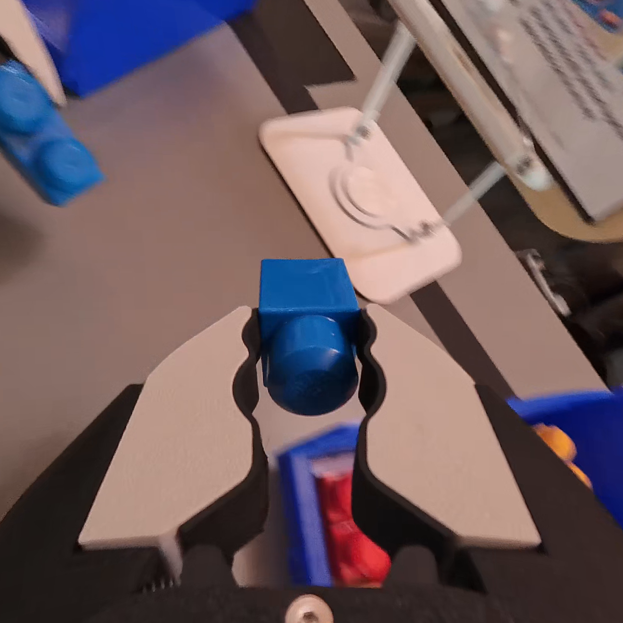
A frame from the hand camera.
camera to the surface at (598, 478) distance pls
[A] 77cm
[B] 35cm
Answer:
[B] 35cm
Report the point-to-point distance between the surface at (579, 299) and the surface at (108, 387).
[A] 314cm
[B] 196cm
[C] 502cm
Answer:
[B] 196cm
I'd like to know the distance between the surface at (598, 478) and the surface at (602, 140).
[A] 17cm
[B] 28cm
[C] 10cm
[D] 46cm
Answer:
[B] 28cm
